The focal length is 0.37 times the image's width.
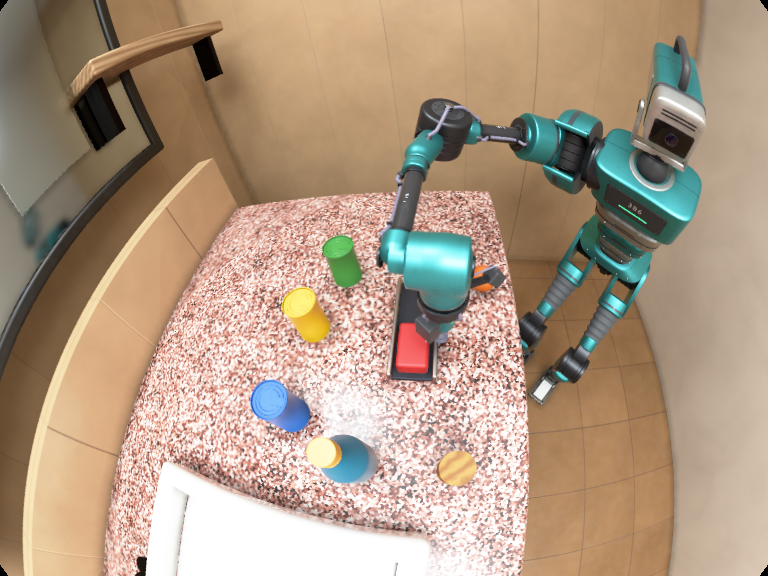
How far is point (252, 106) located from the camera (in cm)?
106.2

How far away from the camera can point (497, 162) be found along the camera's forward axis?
1.183 m

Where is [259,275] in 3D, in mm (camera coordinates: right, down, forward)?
(-301, -30, 645)

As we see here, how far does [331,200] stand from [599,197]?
0.695m

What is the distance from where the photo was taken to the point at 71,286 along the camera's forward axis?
0.500 meters

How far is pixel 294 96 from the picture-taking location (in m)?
1.028

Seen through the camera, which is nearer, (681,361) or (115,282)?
(115,282)

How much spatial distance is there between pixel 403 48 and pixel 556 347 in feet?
5.067

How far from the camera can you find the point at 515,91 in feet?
2.933

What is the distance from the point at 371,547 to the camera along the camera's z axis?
0.249m

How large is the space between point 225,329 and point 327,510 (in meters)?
0.425

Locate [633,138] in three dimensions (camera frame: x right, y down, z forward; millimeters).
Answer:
(433, -260, 311)

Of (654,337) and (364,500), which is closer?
(364,500)

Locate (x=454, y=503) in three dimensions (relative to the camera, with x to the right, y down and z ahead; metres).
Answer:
(0.099, 0.303, 0.313)

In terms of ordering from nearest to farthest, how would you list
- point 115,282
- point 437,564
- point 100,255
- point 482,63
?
point 437,564, point 115,282, point 100,255, point 482,63

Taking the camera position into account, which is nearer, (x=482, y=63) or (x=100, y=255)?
(x=100, y=255)

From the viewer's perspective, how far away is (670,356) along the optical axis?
3.079 feet

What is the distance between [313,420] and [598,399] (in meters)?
1.371

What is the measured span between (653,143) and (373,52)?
3.382 ft

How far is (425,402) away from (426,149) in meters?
0.386

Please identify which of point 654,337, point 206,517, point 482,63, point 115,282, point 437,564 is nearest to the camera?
point 437,564

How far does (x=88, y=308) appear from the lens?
38.4 cm

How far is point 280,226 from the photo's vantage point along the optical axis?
0.756 metres
